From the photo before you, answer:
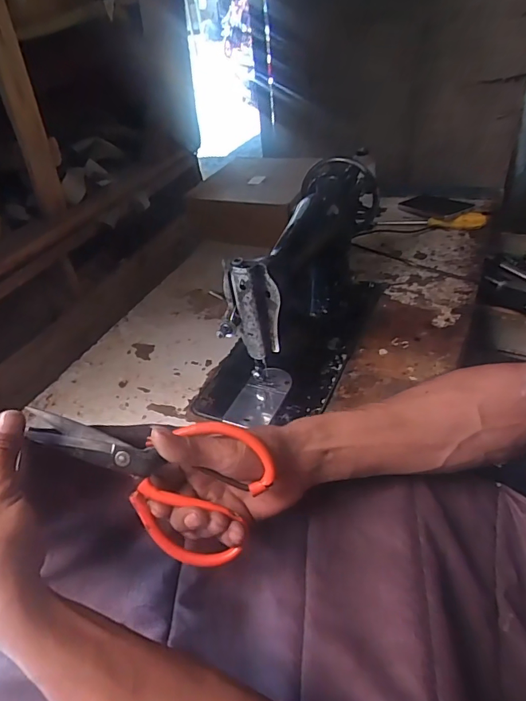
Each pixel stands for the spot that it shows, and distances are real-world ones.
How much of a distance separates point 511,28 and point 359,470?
1060 millimetres

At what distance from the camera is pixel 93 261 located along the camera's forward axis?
4.267ft

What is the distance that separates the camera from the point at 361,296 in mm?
761

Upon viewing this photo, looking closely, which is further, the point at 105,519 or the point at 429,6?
the point at 429,6

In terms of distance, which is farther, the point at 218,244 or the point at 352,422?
the point at 218,244

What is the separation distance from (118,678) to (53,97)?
1.00 metres

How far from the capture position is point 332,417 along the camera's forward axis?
0.40 m

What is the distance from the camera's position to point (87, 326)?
0.85 meters

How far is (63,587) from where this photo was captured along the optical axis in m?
0.39

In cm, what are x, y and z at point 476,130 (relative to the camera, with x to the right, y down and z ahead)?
(50.6, -52.1, 105.1)

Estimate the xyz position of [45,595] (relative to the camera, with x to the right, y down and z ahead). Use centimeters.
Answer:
(-13.9, 15.7, 28.4)

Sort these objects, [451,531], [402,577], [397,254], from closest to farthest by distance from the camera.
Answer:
[402,577]
[451,531]
[397,254]

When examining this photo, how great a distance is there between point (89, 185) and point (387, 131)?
29.90 inches

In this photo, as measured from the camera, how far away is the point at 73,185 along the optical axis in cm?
84.9

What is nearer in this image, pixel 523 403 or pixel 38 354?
pixel 523 403

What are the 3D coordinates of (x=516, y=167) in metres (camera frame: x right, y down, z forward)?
(0.915, -0.661, 1.601)

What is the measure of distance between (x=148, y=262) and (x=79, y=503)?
0.72 metres

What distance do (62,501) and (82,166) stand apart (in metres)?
0.81

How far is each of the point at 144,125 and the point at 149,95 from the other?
0.239 feet

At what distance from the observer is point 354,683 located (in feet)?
1.10

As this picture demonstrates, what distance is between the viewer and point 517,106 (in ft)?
3.30

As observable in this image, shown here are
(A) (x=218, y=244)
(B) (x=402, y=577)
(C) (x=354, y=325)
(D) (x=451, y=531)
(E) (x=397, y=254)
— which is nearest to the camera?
(B) (x=402, y=577)

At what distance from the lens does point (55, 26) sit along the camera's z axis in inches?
31.84
